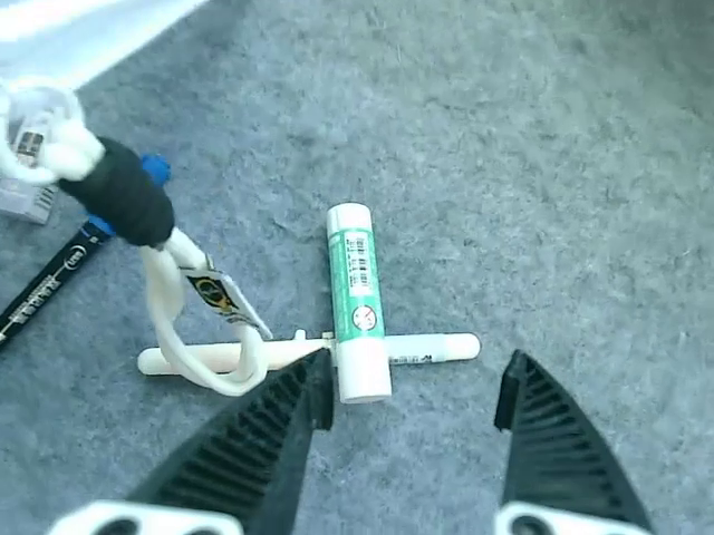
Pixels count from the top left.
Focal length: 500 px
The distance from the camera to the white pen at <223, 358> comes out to 20.3 cm.
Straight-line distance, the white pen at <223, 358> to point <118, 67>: 14.8 cm.
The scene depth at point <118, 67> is 23.8 cm.
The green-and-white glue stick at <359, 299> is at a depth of 19.8 cm.
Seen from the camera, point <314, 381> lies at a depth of 11.3 cm.
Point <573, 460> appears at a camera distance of 9.0 cm.
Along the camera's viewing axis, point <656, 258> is 22.2 cm out.
